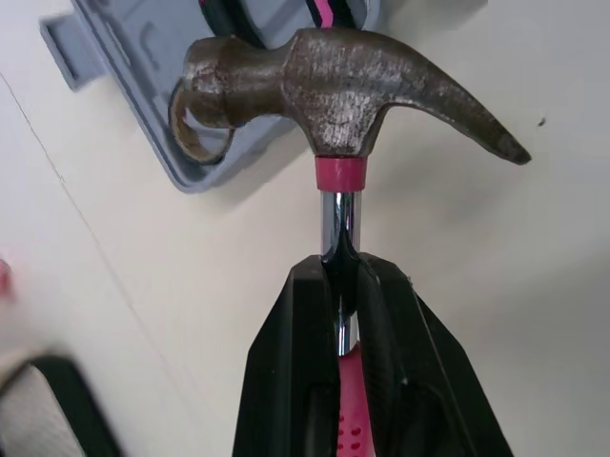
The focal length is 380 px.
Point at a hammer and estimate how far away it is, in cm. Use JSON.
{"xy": [323, 87], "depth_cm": 8.5}
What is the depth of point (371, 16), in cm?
11.9
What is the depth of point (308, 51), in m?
0.083
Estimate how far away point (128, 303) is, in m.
0.249
